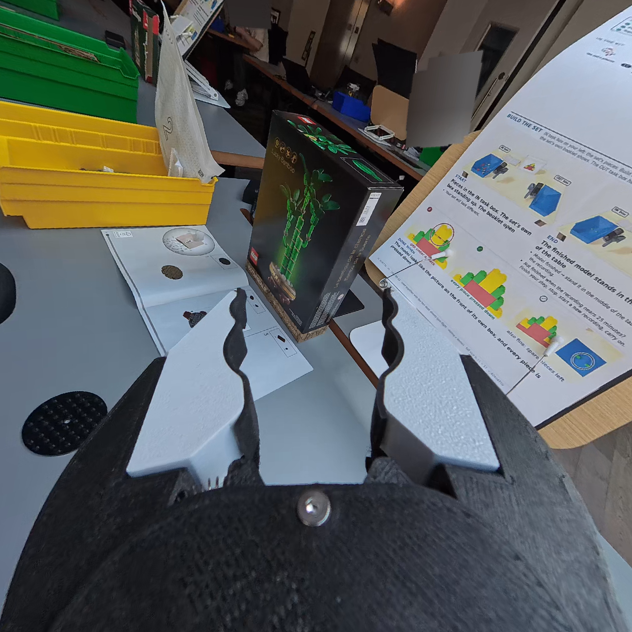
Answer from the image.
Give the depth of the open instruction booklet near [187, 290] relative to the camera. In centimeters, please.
44.0 cm.
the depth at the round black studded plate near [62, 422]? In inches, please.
11.0 in.
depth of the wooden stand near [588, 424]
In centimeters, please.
27.4 cm.
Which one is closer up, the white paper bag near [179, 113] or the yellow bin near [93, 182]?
The yellow bin.
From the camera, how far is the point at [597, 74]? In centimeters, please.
28.7 cm.
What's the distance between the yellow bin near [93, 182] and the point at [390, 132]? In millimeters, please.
2016 mm.
